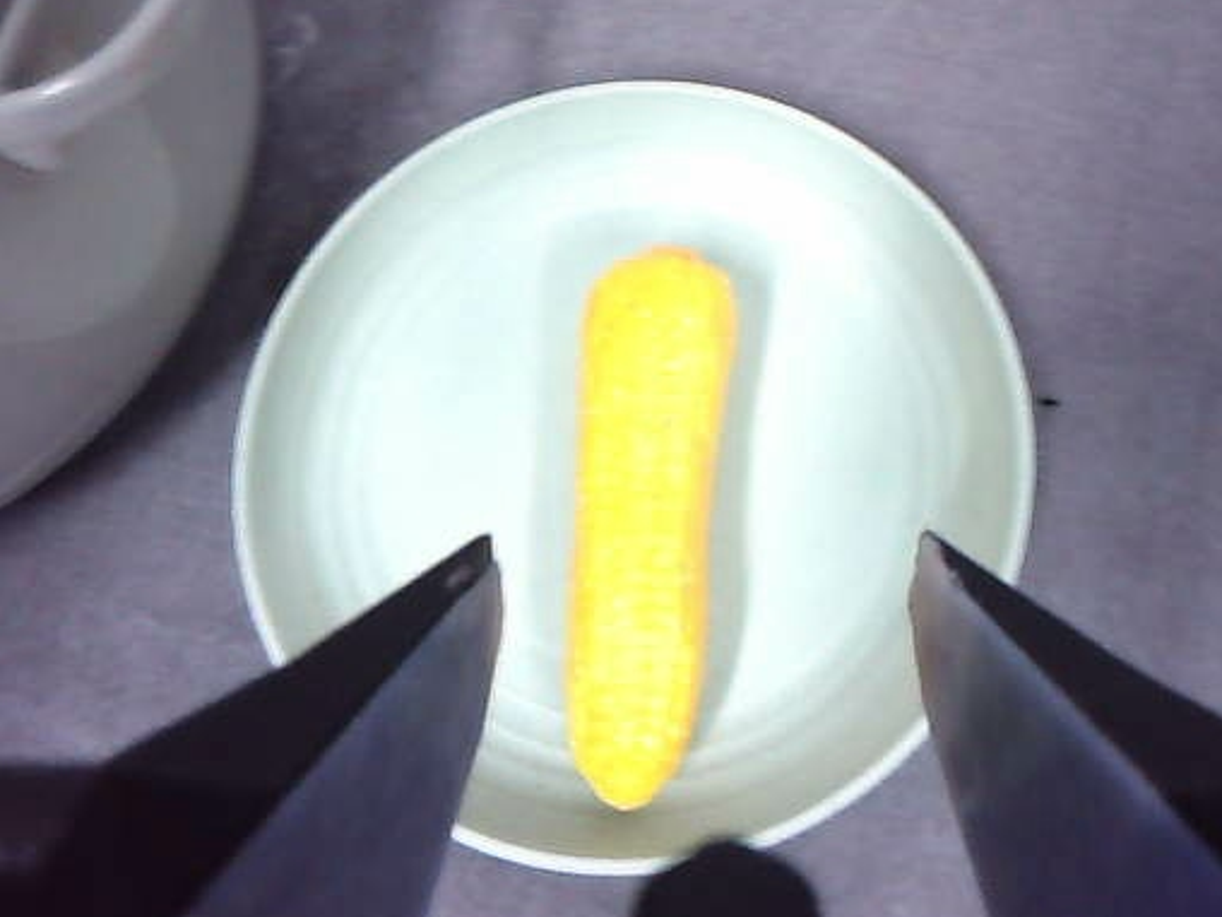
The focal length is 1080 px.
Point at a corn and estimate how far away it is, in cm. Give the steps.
Pixel: (660, 321)
Edge pixels: (614, 804), (667, 248)
Apparent size = √((667 - 614)² + (804 - 248)²) = 559 px
Physical size ≈ 13.3 cm
Distance from the camera = focal length × physical size / apparent size = 1080 × 13.3 / 559 = 25.7 cm
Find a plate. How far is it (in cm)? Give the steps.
Pixel: (410, 427)
Edge pixels: (364, 198), (921, 741)
Apparent size = √((921 - 364)² + (741 - 198)²) = 778 px
Physical size ≈ 19.8 cm
Distance from the camera = focal length × physical size / apparent size = 1080 × 19.8 / 778 = 27.5 cm
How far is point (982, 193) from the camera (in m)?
0.314
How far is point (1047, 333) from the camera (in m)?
0.303
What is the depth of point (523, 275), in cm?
30.7
